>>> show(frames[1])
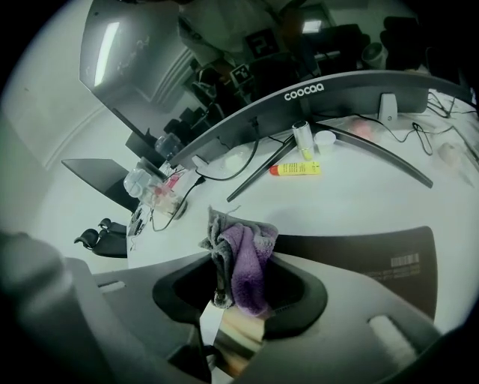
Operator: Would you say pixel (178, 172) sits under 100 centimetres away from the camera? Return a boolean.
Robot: True
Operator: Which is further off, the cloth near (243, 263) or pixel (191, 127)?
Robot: Pixel (191, 127)
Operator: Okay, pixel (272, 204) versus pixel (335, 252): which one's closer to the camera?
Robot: Pixel (335, 252)
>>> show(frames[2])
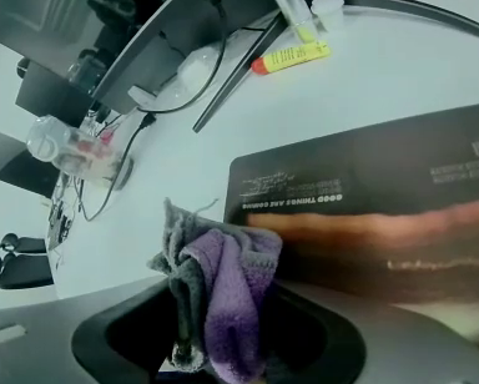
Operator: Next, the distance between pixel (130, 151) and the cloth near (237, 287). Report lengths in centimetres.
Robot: 37.6 centimetres
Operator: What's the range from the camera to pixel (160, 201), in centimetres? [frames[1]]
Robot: 27.2 centimetres
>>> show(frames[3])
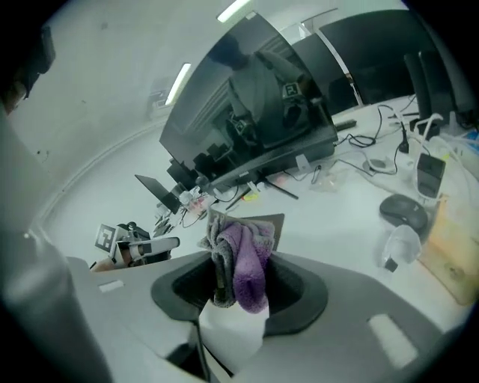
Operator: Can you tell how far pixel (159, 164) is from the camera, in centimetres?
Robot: 269.5 centimetres
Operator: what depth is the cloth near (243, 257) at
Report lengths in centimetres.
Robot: 8.0 centimetres
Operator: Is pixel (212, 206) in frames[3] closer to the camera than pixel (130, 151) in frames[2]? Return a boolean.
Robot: False
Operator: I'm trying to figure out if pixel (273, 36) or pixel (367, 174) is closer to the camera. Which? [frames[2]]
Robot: Pixel (367, 174)
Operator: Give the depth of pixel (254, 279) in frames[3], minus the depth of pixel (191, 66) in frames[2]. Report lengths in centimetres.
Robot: -15.3 centimetres
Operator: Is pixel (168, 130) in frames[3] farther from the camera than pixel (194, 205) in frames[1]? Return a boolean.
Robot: True
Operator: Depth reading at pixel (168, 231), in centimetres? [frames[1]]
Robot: 31.2 centimetres
